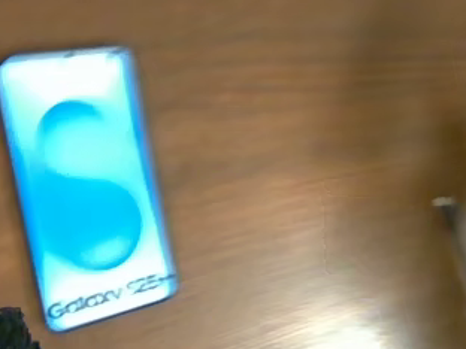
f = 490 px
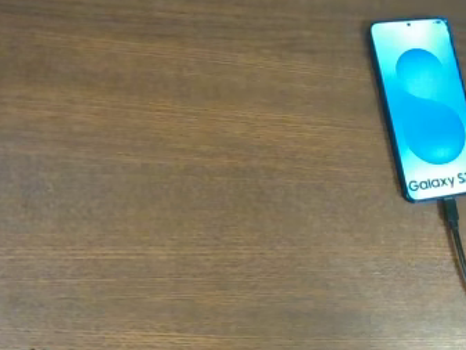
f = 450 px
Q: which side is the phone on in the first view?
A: left
